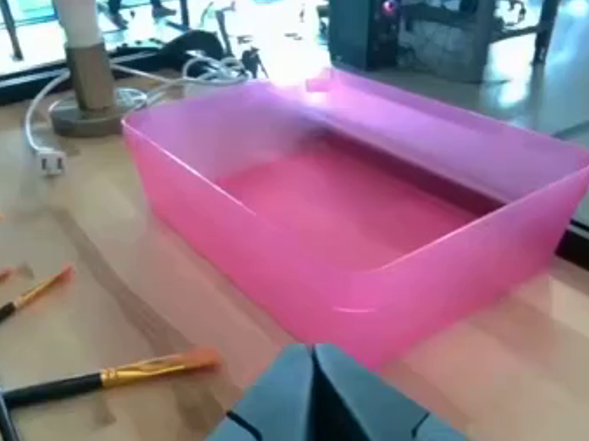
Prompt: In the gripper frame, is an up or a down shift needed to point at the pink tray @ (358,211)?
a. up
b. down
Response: b

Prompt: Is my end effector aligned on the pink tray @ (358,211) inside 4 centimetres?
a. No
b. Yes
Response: a

